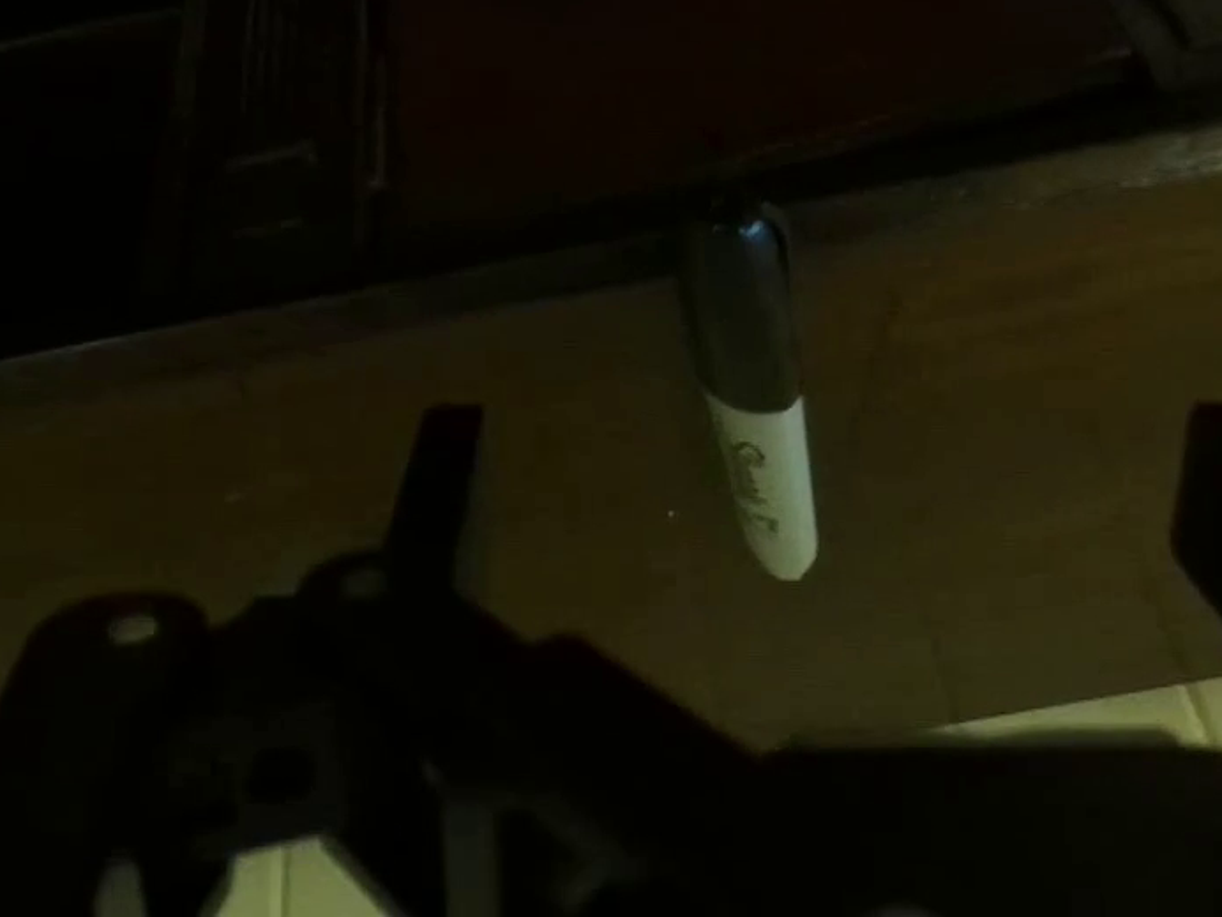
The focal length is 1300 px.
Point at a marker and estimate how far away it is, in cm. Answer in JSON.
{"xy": [737, 242], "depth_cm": 20.9}
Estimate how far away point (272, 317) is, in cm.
23.9
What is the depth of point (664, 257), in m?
0.23
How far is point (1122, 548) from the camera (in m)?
0.35
